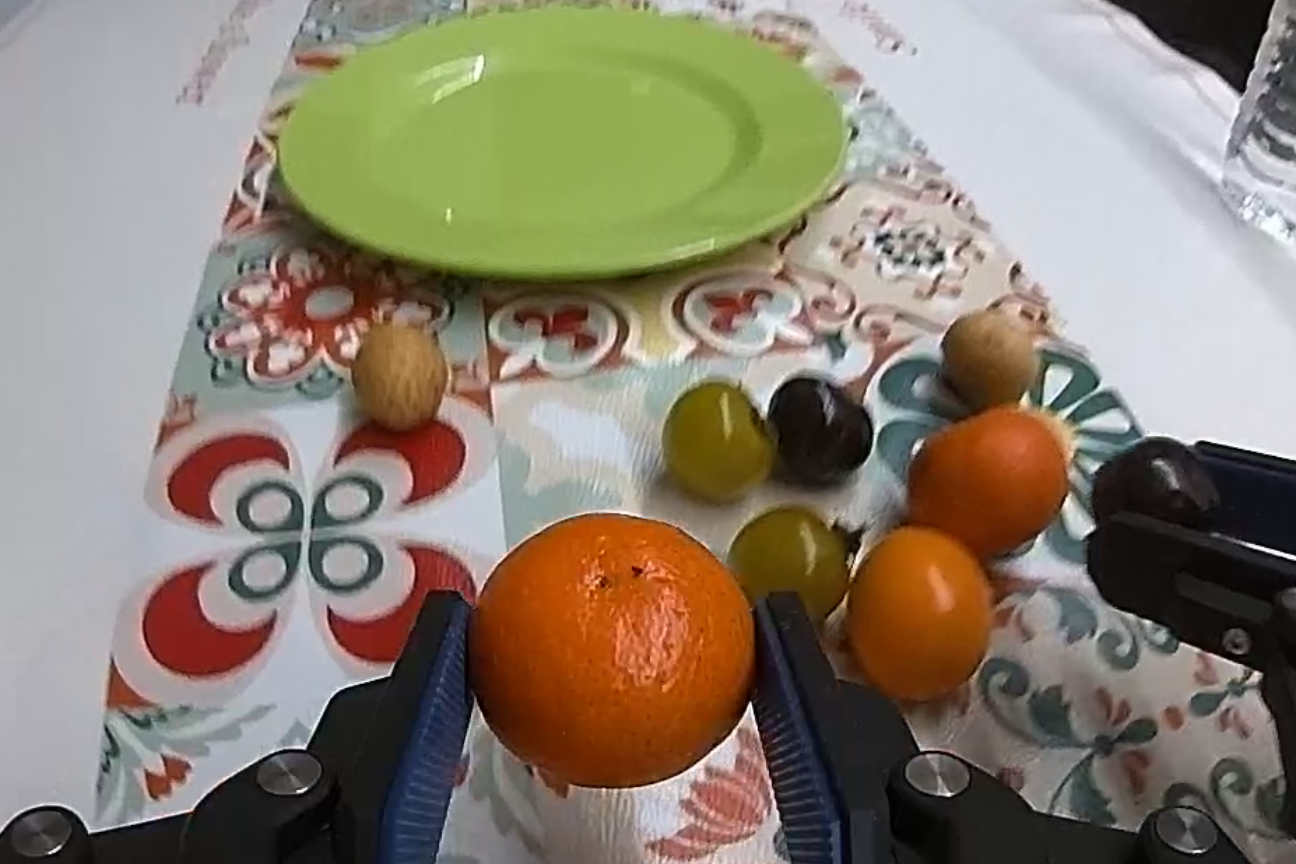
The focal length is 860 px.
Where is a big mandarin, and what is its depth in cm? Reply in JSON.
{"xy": [615, 649], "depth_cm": 10.0}
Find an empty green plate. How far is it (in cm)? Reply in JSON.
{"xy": [566, 139], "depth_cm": 32.8}
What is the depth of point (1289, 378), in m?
0.248
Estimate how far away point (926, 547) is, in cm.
17.0
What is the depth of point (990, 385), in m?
0.222
